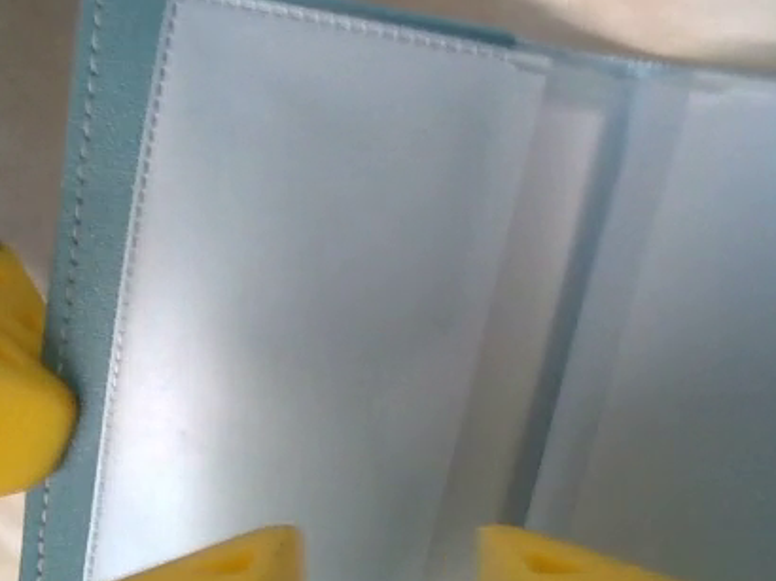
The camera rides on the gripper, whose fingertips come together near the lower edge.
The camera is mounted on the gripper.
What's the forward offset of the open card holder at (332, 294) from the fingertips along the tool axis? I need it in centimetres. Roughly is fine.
It's 3 centimetres.
